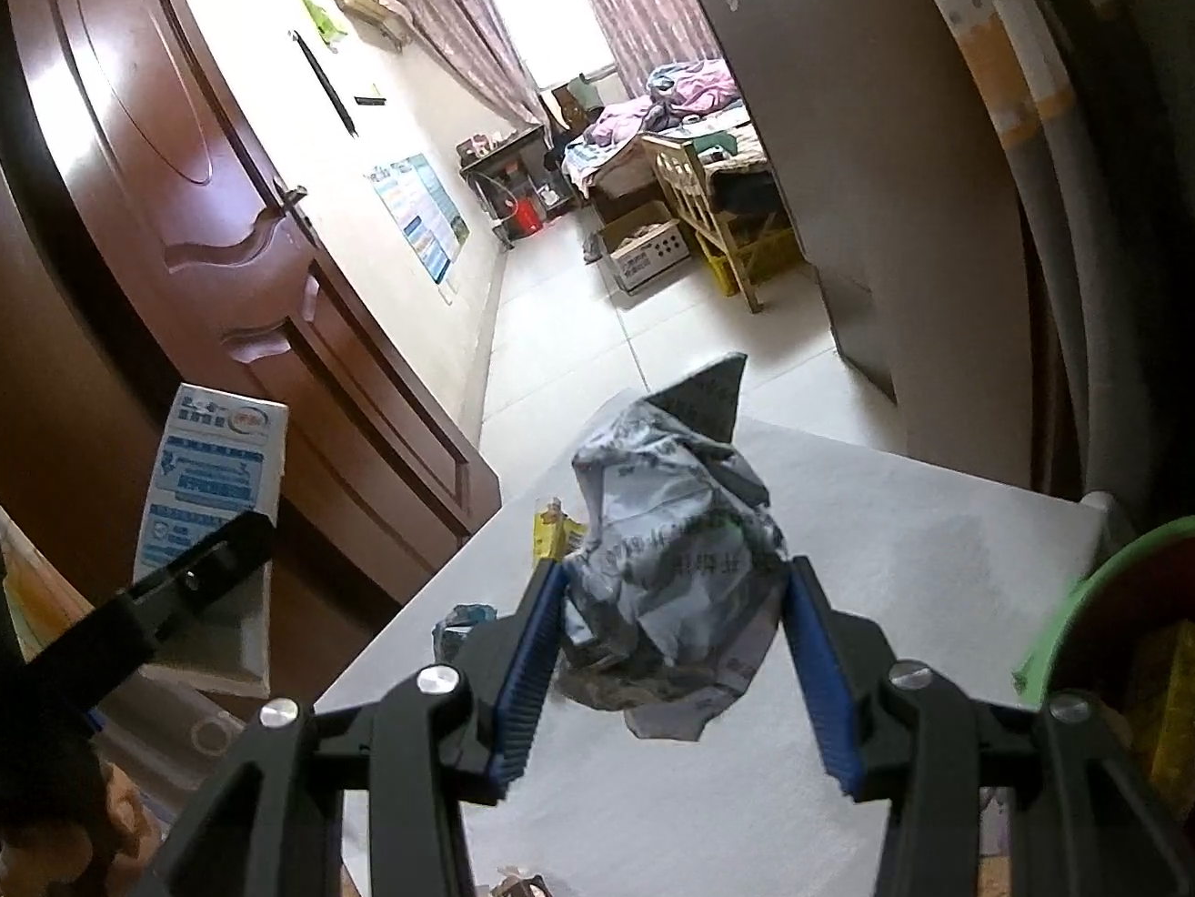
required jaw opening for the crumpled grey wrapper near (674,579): 4 centimeters
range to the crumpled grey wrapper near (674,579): 11 centimeters
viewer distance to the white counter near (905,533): 37 centimeters
